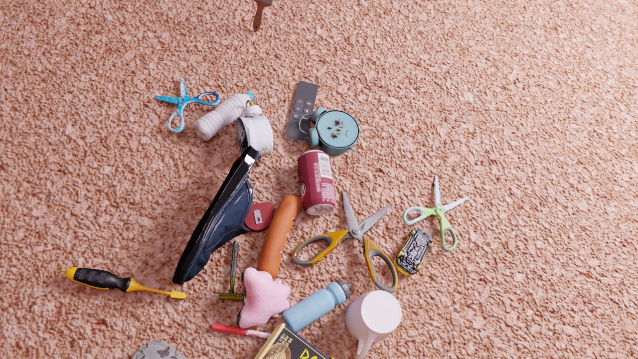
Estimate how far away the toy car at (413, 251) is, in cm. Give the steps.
Edge pixels: (426, 231), (401, 272)
Actual size: about 9.0 cm
Apparent size = sqrt((426 - 401)^2 + (272 - 231)^2) = 48 px
Focal length: about 460 px
Distance from the camera = focal length * actual size / apparent size = 460 * 9.0 / 48 = 86.2 cm
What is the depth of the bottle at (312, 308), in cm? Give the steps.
Edge pixels: (285, 324), (350, 284)
Actual size: about 13.0 cm
Apparent size = sqrt((350 - 285)^2 + (324 - 284)^2) = 76 px
Distance from the camera = focal length * actual size / apparent size = 460 * 13.0 / 76 = 78.7 cm
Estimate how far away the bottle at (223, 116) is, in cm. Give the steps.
Edge pixels: (196, 134), (252, 93)
Actual size: about 13.7 cm
Apparent size = sqrt((252 - 196)^2 + (134 - 93)^2) = 69 px
Distance from the camera = focal length * actual size / apparent size = 460 * 13.7 / 69 = 91.3 cm
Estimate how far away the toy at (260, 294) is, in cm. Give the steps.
Edge pixels: (249, 267), (249, 327)
Actual size: about 10.1 cm
Apparent size = 327 - 267 = 60 px
Distance from the camera = focal length * actual size / apparent size = 460 * 10.1 / 60 = 77.4 cm
